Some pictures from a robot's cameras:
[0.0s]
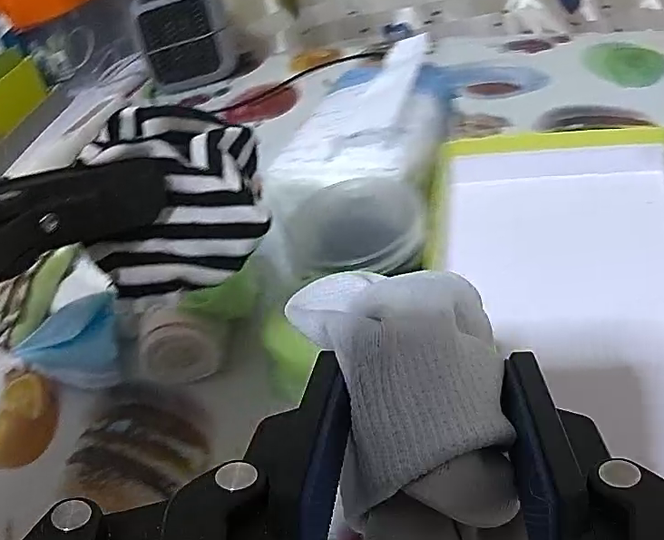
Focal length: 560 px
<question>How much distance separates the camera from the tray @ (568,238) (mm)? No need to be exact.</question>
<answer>304</answer>
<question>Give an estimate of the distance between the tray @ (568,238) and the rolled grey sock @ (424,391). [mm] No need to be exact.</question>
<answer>241</answer>
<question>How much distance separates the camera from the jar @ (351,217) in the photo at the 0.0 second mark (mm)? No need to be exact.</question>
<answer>276</answer>
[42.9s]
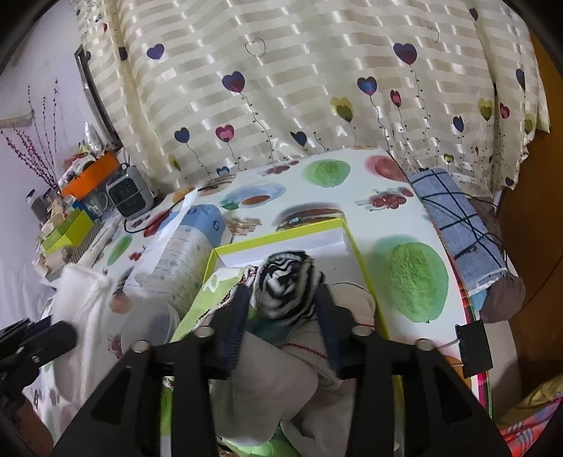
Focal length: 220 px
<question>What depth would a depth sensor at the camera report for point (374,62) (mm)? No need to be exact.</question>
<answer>344</answer>
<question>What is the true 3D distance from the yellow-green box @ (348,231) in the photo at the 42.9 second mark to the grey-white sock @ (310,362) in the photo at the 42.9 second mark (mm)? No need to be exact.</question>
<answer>132</answer>
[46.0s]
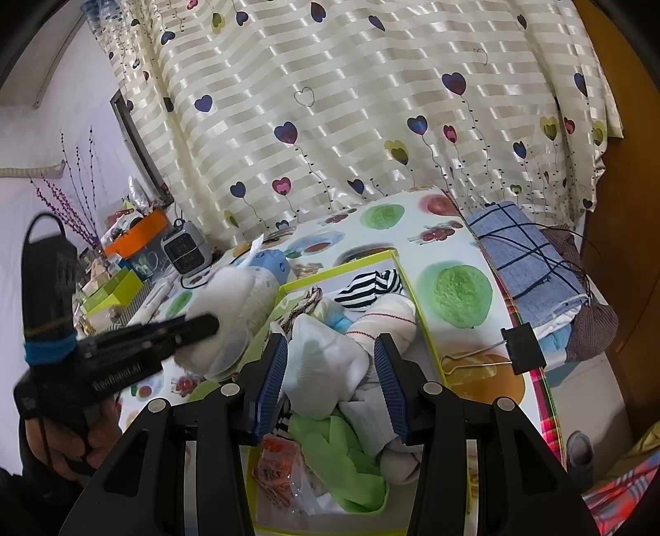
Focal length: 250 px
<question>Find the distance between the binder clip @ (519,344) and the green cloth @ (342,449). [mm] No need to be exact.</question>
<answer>172</answer>
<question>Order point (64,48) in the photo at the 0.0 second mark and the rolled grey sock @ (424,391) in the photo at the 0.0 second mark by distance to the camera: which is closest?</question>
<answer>rolled grey sock @ (424,391) in the photo at the 0.0 second mark</answer>
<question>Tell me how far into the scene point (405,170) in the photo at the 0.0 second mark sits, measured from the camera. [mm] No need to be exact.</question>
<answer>298</answer>
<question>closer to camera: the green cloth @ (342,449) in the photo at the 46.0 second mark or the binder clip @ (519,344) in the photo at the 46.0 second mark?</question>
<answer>green cloth</answer>
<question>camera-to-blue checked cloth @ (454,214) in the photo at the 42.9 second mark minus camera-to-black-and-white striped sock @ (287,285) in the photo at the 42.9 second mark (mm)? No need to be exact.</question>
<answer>290</answer>
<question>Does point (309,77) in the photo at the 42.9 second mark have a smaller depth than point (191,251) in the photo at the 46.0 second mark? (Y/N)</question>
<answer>Y</answer>
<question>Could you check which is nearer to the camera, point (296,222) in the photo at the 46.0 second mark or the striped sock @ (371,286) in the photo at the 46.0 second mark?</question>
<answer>striped sock @ (371,286) in the photo at the 46.0 second mark</answer>
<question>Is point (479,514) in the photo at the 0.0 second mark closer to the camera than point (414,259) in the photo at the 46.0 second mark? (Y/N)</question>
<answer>Y</answer>
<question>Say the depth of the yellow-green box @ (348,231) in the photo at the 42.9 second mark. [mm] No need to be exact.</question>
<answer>203</answer>
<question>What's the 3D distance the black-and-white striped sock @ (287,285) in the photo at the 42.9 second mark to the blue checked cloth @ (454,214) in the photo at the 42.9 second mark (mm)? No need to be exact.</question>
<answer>520</answer>
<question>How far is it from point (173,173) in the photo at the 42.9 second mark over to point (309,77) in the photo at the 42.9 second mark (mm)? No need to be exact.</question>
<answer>492</answer>
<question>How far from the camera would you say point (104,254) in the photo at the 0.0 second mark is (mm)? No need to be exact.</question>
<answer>156</answer>
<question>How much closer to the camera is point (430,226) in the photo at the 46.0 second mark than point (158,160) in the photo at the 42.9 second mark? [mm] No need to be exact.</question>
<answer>210</answer>
